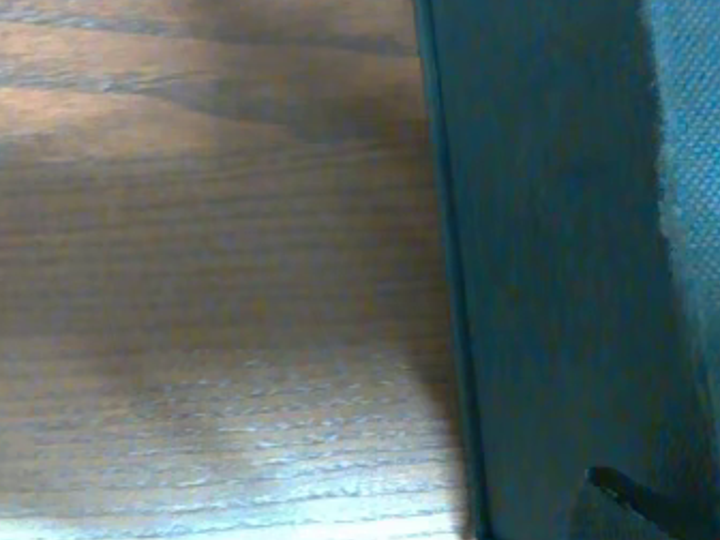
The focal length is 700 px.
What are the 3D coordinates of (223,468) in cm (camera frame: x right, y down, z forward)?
(-3.0, 4.3, 15.0)

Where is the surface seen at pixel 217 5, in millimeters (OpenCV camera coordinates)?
(-33, -62, 159)

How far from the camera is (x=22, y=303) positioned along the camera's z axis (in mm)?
143

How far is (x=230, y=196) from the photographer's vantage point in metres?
0.155

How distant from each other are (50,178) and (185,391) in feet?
0.184

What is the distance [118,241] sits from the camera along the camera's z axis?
149mm

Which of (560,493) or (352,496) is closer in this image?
(560,493)

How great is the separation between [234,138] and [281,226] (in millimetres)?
23

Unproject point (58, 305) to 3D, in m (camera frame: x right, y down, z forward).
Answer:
(-0.066, 0.008, 0.144)

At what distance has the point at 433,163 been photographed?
167mm

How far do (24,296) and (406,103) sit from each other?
0.098 metres

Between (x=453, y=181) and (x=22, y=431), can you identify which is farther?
(x=453, y=181)

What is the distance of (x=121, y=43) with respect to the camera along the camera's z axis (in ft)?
0.501

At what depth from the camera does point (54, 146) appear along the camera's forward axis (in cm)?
14.7

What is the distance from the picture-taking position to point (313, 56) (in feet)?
0.535

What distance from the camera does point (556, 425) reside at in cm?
12.7

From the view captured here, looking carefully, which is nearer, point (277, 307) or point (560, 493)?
point (560, 493)

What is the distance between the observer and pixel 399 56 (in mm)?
168

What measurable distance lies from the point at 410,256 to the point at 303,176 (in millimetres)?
31

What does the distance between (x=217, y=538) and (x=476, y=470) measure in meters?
0.059

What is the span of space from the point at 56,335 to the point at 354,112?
8.5 centimetres
